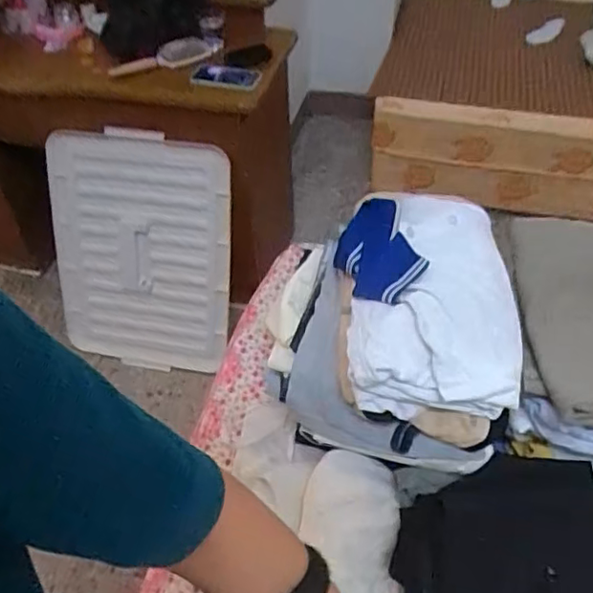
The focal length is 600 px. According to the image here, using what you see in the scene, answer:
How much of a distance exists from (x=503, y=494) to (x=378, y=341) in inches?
8.19

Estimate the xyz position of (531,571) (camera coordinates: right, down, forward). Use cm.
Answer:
(23.1, 27.0, 58.6)

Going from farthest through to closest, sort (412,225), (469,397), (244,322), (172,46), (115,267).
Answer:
(115,267)
(172,46)
(244,322)
(412,225)
(469,397)

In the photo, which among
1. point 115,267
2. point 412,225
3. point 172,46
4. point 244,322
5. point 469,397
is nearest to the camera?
point 469,397

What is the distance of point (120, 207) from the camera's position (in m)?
1.482

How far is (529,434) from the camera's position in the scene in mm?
691

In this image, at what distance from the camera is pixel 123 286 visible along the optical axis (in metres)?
1.580

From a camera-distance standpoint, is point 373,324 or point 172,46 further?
point 172,46

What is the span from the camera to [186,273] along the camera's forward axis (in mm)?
1518

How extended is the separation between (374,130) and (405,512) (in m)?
1.571

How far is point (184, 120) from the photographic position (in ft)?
4.756

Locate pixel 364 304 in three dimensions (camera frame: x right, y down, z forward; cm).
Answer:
(7.3, 0.9, 63.3)

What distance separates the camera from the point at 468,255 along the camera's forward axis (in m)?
0.637

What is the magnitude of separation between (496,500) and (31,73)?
141.6cm

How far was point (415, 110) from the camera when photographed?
185.3 centimetres

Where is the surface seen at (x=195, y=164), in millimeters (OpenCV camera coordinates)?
(-239, -313, 1410)

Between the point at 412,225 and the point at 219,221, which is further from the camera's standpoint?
the point at 219,221

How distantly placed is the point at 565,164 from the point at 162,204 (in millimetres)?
1174

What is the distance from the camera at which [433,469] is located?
0.662m

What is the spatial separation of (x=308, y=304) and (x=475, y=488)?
0.287m

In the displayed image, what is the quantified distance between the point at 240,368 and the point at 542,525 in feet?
1.553

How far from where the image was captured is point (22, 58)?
148.3 cm
